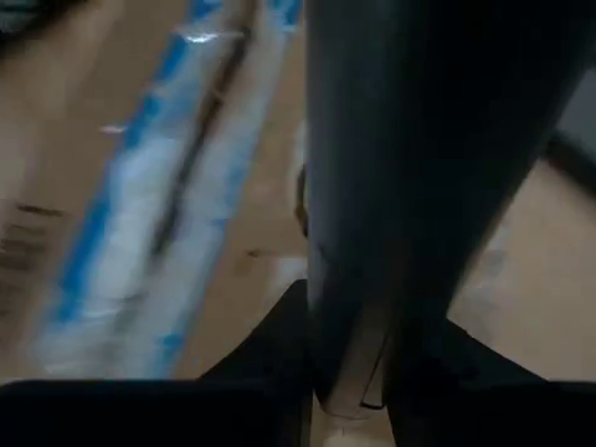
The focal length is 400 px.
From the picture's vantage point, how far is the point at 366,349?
0.066 meters

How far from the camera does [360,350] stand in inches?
2.62

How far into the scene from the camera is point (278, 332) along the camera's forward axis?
7.3cm

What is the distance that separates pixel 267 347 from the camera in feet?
0.222

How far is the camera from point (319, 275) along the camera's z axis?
0.061m

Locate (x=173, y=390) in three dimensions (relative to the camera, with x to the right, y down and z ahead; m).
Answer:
(-0.011, 0.015, 0.035)

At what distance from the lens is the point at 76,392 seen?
0.116 feet

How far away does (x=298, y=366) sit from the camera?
64mm

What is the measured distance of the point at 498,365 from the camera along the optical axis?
0.062m

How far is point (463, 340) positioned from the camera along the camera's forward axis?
70mm
